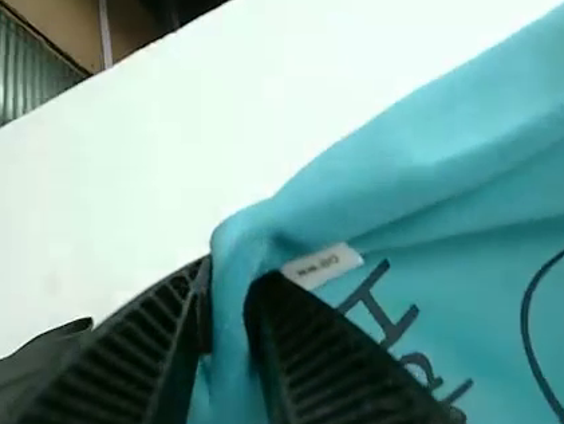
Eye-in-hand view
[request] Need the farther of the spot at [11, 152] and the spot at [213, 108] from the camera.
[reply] spot at [11, 152]
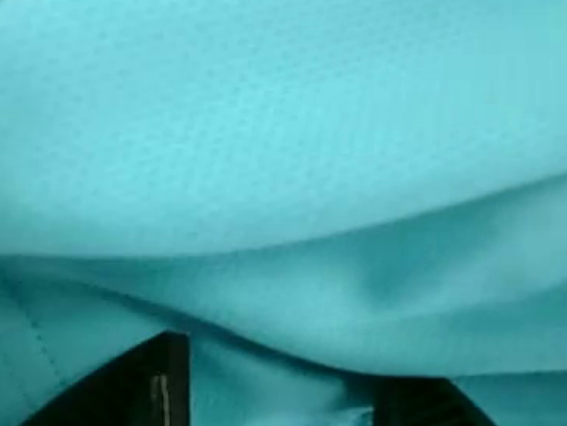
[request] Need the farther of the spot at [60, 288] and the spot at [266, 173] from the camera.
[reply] spot at [60, 288]
